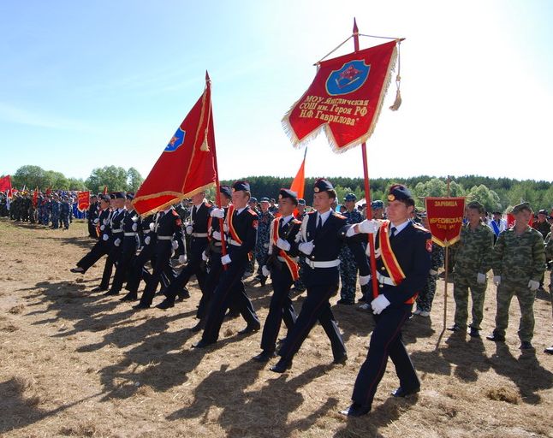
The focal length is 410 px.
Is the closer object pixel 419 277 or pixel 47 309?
pixel 419 277

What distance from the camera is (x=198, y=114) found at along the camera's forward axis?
22.4 ft

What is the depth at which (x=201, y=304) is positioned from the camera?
23.4 ft

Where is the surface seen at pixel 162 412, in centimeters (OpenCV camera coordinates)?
(-113, 192, 409)

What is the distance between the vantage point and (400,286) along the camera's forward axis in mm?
4074

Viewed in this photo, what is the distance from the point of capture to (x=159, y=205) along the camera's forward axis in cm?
689

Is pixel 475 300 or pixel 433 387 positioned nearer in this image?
pixel 433 387

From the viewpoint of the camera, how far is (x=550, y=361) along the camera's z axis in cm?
603

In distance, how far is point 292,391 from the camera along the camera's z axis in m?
4.68

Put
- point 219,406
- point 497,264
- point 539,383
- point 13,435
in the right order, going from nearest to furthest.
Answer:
point 13,435 → point 219,406 → point 539,383 → point 497,264

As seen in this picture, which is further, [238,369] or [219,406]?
[238,369]

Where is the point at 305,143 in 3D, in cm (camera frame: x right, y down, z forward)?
(35, -93, 509)

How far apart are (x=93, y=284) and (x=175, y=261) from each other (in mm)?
4628

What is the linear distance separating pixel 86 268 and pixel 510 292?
9.48m

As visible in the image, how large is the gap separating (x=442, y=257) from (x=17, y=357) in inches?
295

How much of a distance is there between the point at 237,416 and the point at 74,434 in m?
1.46

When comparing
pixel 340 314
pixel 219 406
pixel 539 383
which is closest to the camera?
pixel 219 406

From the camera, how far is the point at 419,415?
4.20 meters

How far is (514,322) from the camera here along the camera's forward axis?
820cm

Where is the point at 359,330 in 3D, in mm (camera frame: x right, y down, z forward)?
(1445, 1955, 7227)

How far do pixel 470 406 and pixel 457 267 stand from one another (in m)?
3.24

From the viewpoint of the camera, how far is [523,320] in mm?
6523

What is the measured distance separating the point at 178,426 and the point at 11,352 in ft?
10.4
